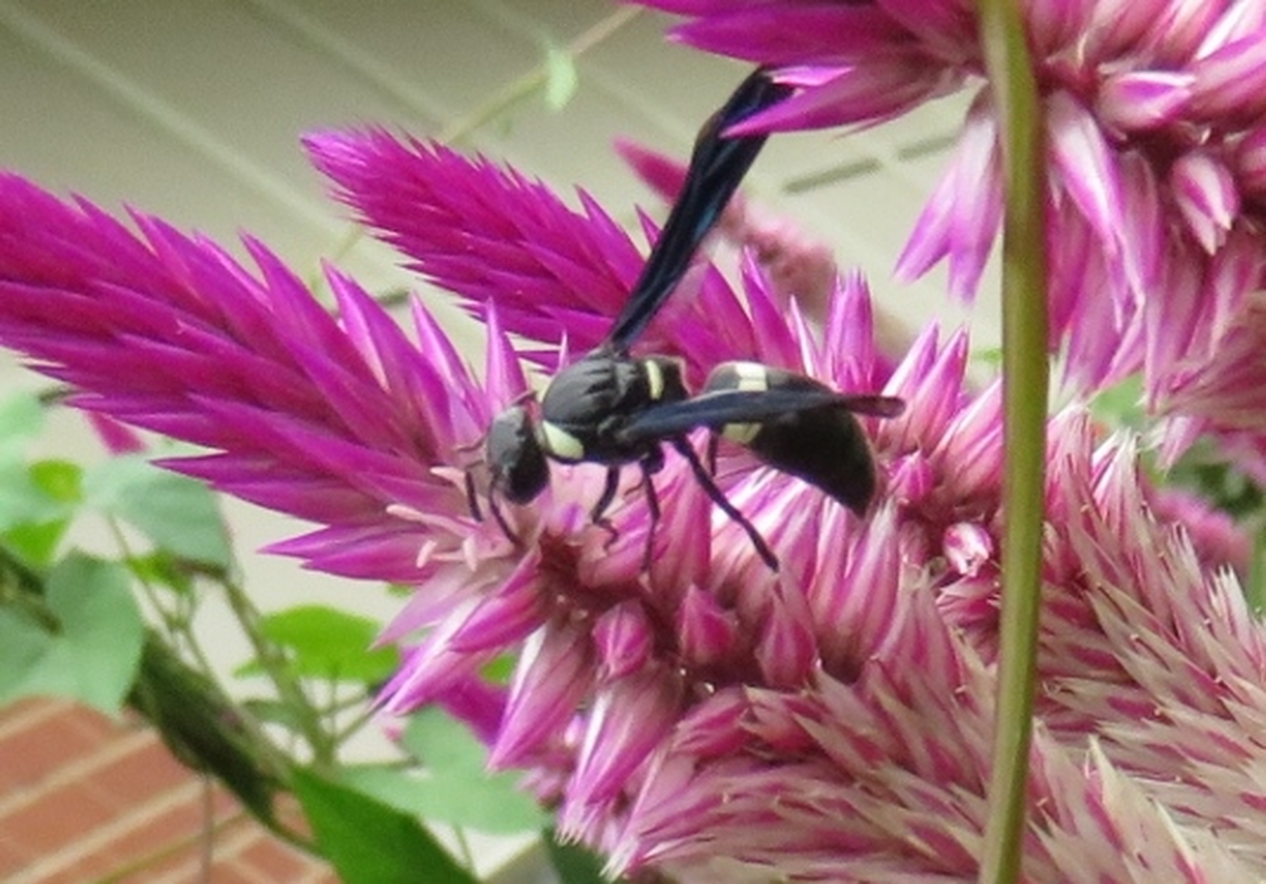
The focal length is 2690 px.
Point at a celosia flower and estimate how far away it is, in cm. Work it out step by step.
Position in the image: (755, 233)
Edge pixels: (617, 143), (830, 290)
Size in pixels = sqrt((830 - 617)^2 + (290 - 143)^2) = 259 px
Real size: about 1.9 cm
Distance from the camera = focal length * real size / size in pixels = 2690 * 1.9 / 259 = 19.7 cm
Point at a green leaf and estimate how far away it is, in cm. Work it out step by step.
Position in the image: (451, 780)
Edge pixels: (349, 769), (548, 818)
Size in pixels = sqrt((548 - 349)^2 + (818 - 769)^2) = 205 px
Real size: about 1.8 cm
Distance from the camera = focal length * real size / size in pixels = 2690 * 1.8 / 205 = 23.6 cm
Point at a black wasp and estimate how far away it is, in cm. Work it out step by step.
Position in the image: (657, 392)
Edge pixels: (610, 529), (785, 88)
Size in pixels = sqrt((785 - 610)^2 + (529 - 88)^2) = 474 px
Real size: about 2.2 cm
Distance from the camera = focal length * real size / size in pixels = 2690 * 2.2 / 474 = 12.5 cm
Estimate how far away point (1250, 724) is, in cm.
13.0
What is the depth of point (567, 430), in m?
0.129
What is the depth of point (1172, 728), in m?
0.132
